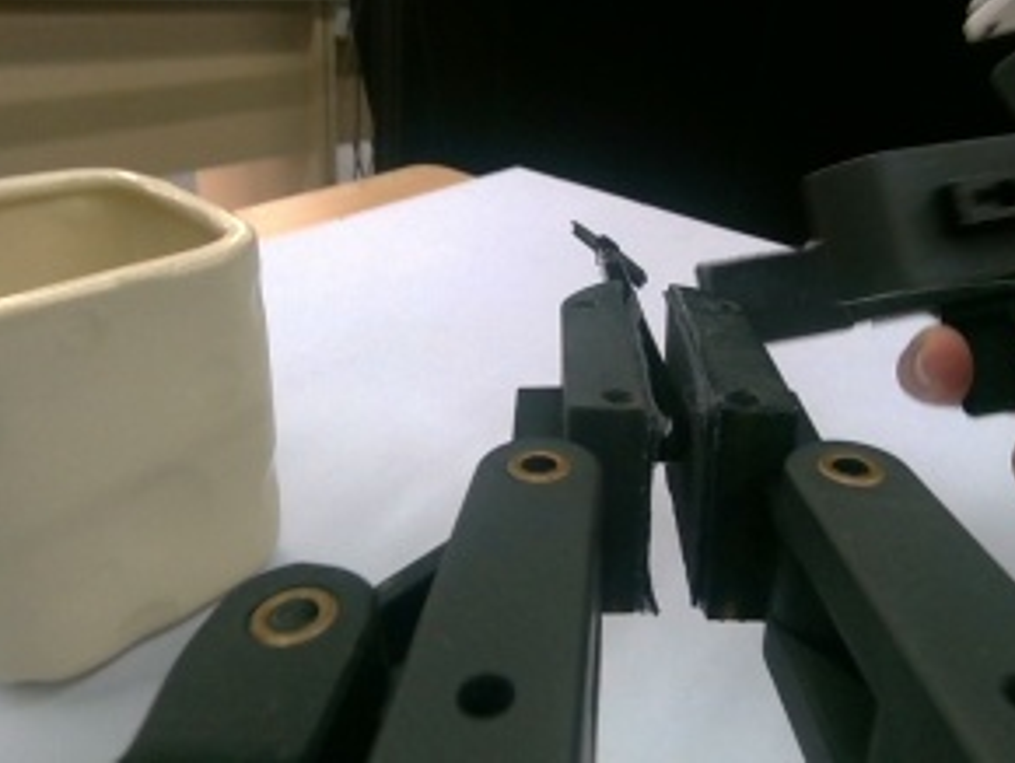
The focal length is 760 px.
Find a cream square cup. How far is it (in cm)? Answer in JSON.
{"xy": [54, 369], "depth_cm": 15.6}
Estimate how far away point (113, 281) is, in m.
0.160
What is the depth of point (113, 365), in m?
0.165
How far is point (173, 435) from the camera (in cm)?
18.3
